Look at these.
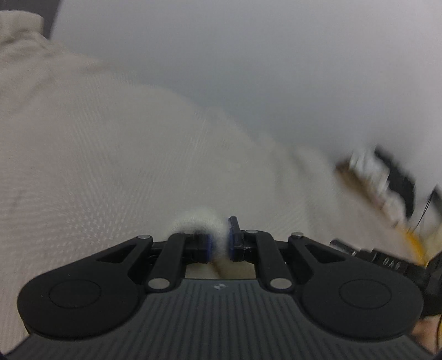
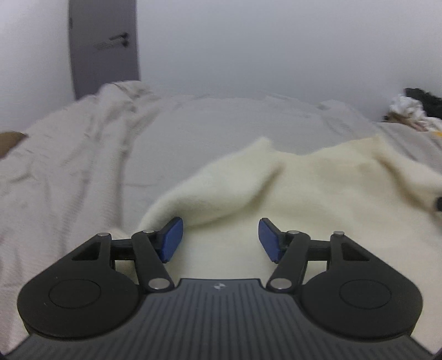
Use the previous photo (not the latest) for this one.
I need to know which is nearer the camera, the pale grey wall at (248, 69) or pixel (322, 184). Pixel (322, 184)
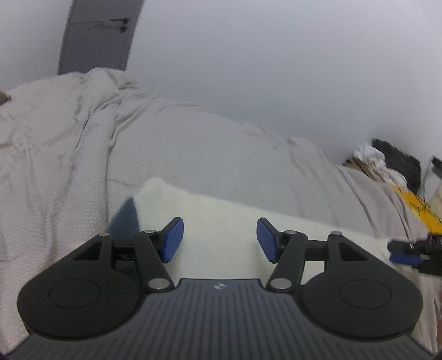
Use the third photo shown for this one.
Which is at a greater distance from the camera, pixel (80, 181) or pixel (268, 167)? Pixel (268, 167)
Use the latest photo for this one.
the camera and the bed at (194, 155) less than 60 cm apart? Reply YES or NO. YES
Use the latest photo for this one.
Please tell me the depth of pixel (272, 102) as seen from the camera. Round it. 118 cm
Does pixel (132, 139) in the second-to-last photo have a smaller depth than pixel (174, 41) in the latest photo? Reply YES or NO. YES
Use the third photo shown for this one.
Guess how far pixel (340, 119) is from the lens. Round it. 114 cm
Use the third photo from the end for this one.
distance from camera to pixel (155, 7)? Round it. 56 cm
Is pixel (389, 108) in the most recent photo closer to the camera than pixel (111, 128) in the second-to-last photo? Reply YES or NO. NO
